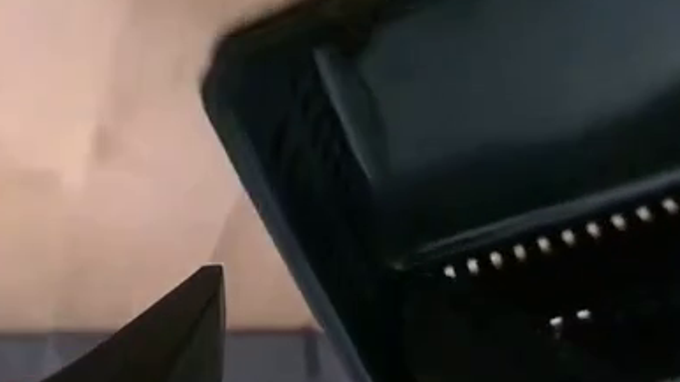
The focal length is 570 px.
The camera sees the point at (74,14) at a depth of 13.7 cm.
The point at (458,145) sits 17.1 cm from the camera.
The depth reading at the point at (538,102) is 16.7 cm.
